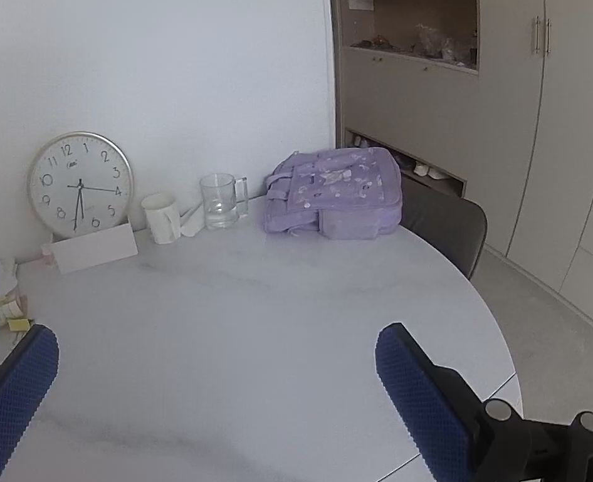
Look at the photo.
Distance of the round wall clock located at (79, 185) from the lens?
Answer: approximately 30.5 inches
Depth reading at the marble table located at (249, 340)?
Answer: approximately 25.4 inches
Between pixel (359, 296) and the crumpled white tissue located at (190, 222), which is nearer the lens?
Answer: pixel (359, 296)
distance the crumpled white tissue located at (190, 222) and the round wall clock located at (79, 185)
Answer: approximately 11.2 inches
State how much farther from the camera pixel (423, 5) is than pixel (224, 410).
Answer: approximately 61.0 inches
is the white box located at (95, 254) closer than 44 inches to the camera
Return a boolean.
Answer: true
